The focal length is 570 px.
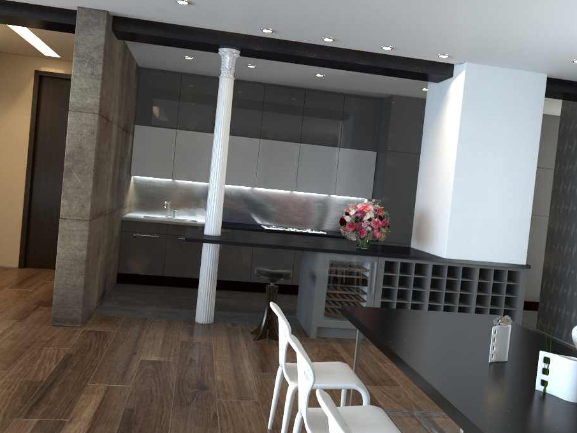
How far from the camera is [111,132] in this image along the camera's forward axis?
6.16 meters

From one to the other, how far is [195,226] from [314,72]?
2619 mm

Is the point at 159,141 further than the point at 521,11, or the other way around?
the point at 159,141

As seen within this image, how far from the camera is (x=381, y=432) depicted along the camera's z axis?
2.59 m

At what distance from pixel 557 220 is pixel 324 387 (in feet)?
16.6

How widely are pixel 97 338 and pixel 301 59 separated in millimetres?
3463

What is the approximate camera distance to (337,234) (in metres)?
8.15

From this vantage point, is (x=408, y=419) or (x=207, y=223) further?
(x=207, y=223)

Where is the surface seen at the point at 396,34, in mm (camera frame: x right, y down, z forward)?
(985, -1652, 5107)

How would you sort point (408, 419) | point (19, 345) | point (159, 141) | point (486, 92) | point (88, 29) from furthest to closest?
point (159, 141)
point (486, 92)
point (88, 29)
point (19, 345)
point (408, 419)

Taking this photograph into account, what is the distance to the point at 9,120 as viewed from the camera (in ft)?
26.0

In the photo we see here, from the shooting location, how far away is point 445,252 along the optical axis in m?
5.95

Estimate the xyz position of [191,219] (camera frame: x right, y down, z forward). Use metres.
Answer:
(-1.43, 0.05, 8.36)

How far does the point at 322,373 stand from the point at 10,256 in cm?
626

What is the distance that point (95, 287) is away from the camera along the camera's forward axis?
19.9 feet

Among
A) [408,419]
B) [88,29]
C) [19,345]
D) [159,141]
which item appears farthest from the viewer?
[159,141]

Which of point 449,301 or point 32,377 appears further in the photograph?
point 449,301

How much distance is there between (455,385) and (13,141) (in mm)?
7371

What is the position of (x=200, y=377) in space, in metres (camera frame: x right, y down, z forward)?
(-0.68, 1.24, 4.38)

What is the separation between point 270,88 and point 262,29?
2.86 m

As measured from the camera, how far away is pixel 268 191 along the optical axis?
8689 mm

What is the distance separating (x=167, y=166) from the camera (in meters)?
8.07

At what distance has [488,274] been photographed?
20.3ft
